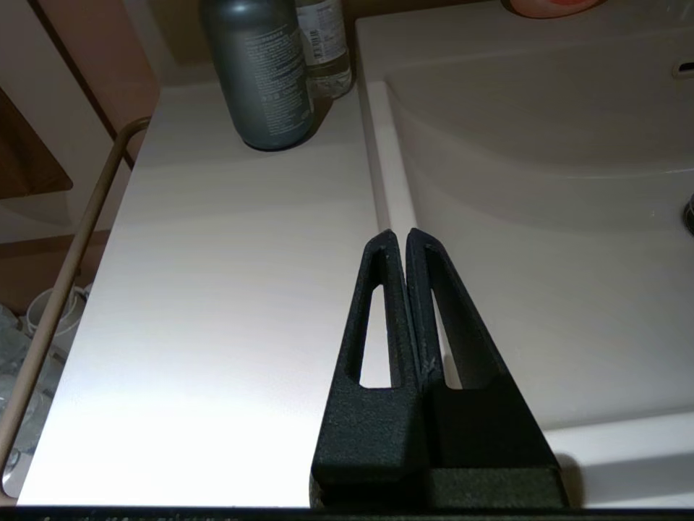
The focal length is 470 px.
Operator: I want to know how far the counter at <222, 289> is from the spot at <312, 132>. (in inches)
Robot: 7.8 inches
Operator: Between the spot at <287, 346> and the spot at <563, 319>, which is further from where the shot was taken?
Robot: the spot at <563, 319>
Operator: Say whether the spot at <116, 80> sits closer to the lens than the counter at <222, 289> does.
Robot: no
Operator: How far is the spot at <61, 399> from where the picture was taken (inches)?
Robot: 11.6 inches
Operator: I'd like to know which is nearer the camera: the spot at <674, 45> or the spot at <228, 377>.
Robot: the spot at <228, 377>
